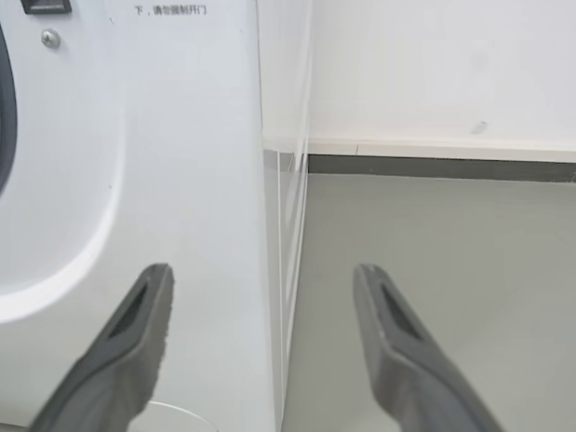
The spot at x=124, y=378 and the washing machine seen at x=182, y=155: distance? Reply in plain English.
As the crow flies, the spot at x=124, y=378 to the washing machine seen at x=182, y=155 is 6.5 in.
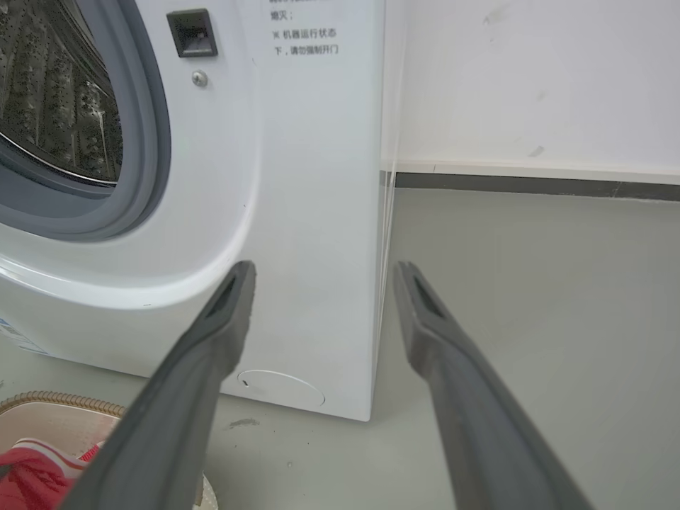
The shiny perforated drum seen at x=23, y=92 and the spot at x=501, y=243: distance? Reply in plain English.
As the crow flies, the shiny perforated drum seen at x=23, y=92 to the spot at x=501, y=243 is 34.3 in.
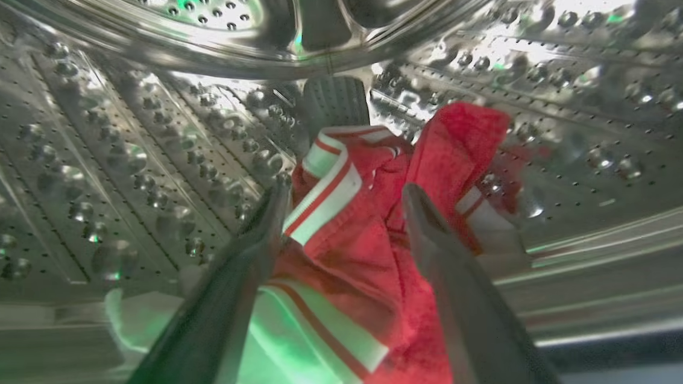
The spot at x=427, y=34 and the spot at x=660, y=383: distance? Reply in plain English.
As the crow flies, the spot at x=427, y=34 to the spot at x=660, y=383 is 12.9 in.
